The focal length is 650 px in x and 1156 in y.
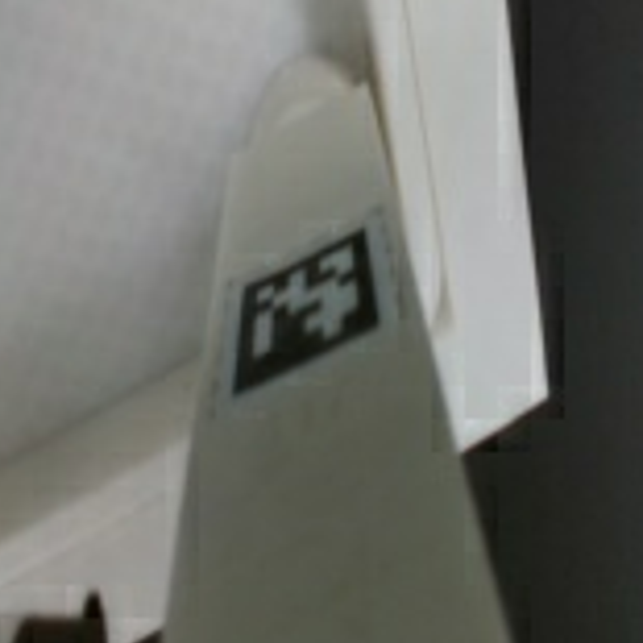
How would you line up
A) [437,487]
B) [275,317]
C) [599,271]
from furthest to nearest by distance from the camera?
[599,271], [275,317], [437,487]

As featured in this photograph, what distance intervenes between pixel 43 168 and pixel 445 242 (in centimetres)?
10.1

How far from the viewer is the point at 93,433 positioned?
0.179 metres

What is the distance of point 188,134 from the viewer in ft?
0.554

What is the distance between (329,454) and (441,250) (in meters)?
0.087

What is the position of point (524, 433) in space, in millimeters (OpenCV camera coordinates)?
(62, 19, 198)

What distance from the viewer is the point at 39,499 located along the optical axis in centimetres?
17.2

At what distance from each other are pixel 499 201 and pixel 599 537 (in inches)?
3.67

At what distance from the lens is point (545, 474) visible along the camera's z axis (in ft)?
0.663

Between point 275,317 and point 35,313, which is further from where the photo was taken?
point 35,313

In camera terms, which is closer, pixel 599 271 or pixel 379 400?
pixel 379 400

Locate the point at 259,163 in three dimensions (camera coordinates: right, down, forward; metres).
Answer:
(-0.011, -0.016, 0.121)

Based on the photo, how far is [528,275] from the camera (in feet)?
0.513

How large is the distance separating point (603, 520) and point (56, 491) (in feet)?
0.535

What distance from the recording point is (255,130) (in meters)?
0.167

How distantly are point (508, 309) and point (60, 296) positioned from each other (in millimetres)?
116

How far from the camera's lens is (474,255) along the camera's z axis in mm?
154

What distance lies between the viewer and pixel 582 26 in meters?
0.171

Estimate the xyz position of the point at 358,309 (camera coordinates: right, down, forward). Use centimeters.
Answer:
(0.5, -0.1, 8.7)

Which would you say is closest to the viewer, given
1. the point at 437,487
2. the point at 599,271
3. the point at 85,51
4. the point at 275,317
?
the point at 437,487

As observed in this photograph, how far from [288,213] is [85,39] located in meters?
0.078

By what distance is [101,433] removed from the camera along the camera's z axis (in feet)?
0.582
